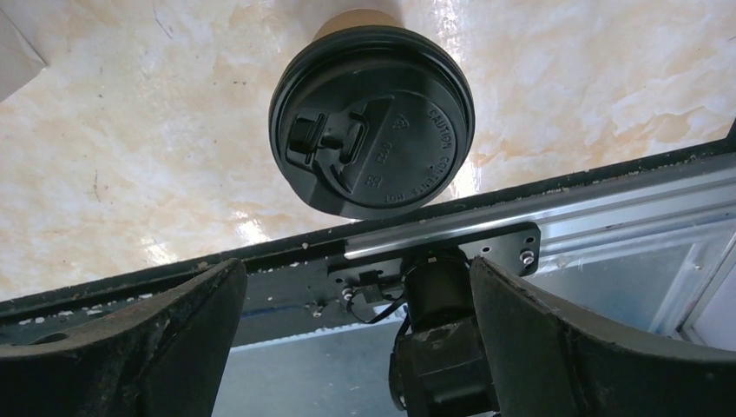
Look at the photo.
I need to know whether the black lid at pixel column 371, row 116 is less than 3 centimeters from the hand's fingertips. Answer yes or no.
no
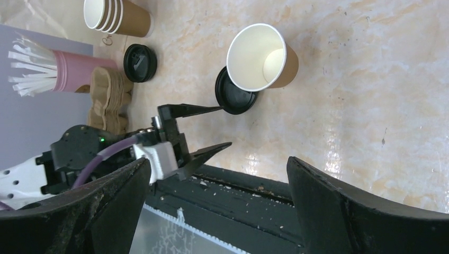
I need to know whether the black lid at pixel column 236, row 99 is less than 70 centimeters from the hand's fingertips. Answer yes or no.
yes
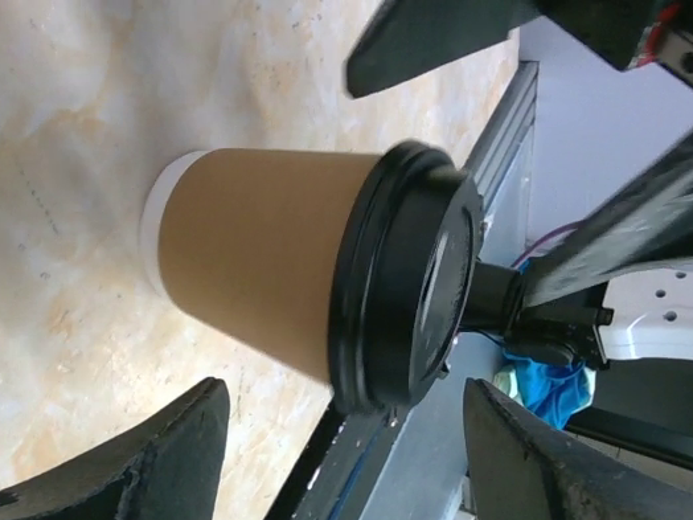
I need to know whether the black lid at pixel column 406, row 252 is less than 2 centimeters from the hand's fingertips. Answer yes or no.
no
